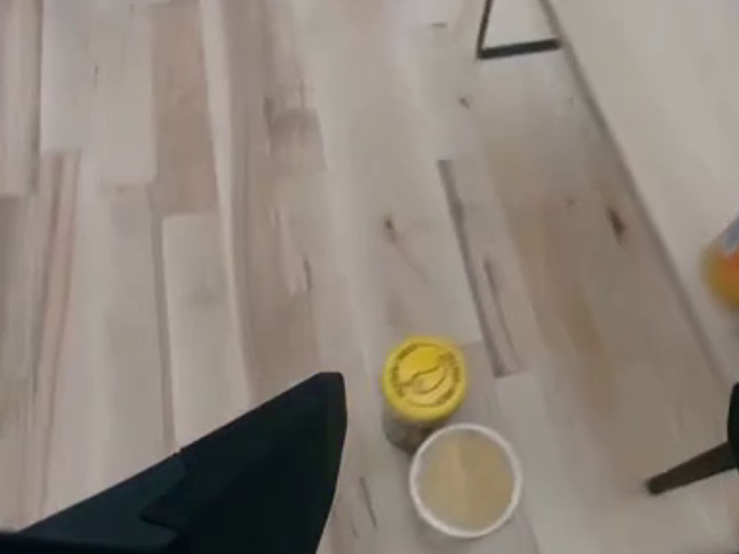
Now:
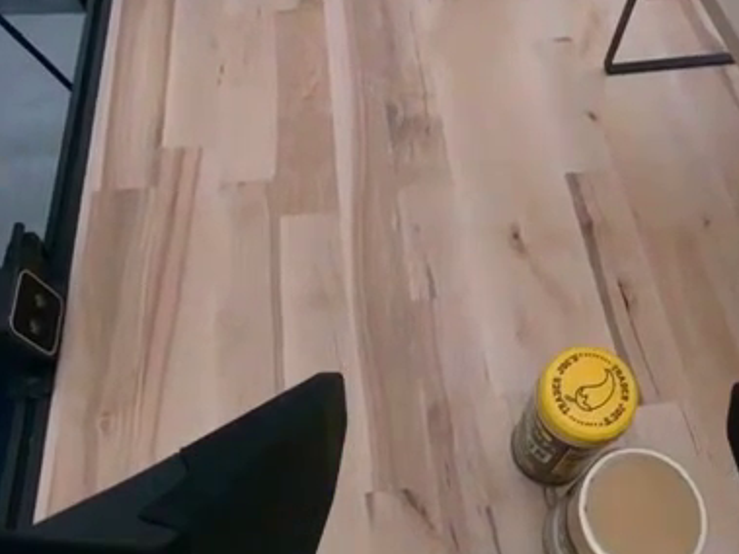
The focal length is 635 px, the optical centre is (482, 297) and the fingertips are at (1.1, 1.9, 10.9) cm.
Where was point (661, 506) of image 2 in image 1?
[480, 472]
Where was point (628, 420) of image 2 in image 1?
[461, 398]
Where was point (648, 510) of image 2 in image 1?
[469, 476]
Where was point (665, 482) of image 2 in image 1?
[484, 451]
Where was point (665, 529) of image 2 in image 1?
[483, 491]
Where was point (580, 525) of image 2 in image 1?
[411, 494]
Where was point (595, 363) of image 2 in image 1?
[430, 352]
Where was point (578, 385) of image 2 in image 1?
[413, 372]
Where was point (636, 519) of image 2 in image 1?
[459, 486]
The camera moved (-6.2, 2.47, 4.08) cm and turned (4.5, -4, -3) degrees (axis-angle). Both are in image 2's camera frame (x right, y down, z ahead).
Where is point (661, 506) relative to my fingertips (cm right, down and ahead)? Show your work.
In image 1: (480, 472)
Lens distortion: small
With the camera's turn undone = (480, 472) rotated by (-4.5, 4, 3) degrees = (514, 528)
Parallax in x = 514 - 661 = -147 px
Pixels from centre = 514 - 482 = 32 px
Depth = (focal length * move right - pixels from centre * move ahead) / parallax = (635 * (-6.2) - 32 * 4.08) / (-147) = (-3937 - 130.56) / (-147) = -4067.56 / (-147) = 27.7 cm
Right of the camera = (x - centre x) * depth / focal length = (661 - 482) * 27.7 / 635 = 7.8 cm
Down from the camera = (y - centre y) * depth / focal length = (506 - 297) * 27.7 / 635 = 9.1 cm
Offset = (right, down, depth) - fingertips = (7.8, 9.1, 27.7) - (1.1, 1.9, 10.9) = (6.7, 7.2, 16.8) cm
Between the fingers? no
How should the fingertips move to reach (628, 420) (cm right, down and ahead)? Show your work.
In image 1: (461, 398)
Lens distortion: small
With the camera's turn undone = (461, 398) rotated by (-4.5, 4, 3) degrees = (499, 450)
Parallax in x = 499 - 628 = -129 px
Pixels from centre = 499 - 482 = 17 px
Depth = (focal length * move right - pixels from centre * move ahead) / parallax = (635 * (-6.2) - 17 * 4.08) / (-129) = (-3937 - 69.36) / (-129) = -4006.36 / (-129) = 31.1 cm
Right of the camera = (x - centre x) * depth / focal length = (628 - 482) * 31.1 / 635 = 7.2 cm
Down from the camera = (y - centre y) * depth / focal length = (420 - 297) * 31.1 / 635 = 6.0 cm
Offset = (right, down, depth) - fingertips = (7.2, 6.0, 31.1) - (1.1, 1.9, 10.9) = (6.1, 4.1, 20.2) cm
Between the fingers? no
